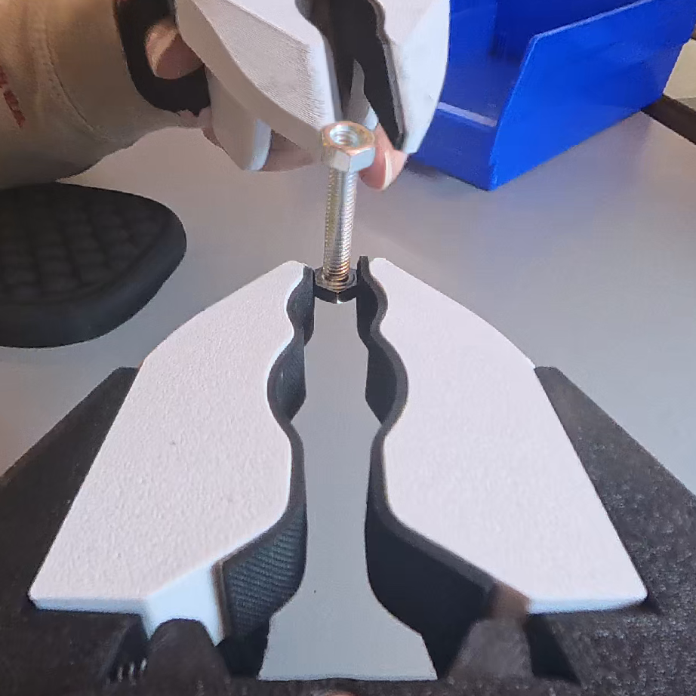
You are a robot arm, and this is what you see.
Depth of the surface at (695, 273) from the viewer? 33.7 cm
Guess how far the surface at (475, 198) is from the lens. 39.7 cm
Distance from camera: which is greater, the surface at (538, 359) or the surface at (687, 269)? The surface at (687, 269)
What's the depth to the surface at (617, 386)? 27.2 cm
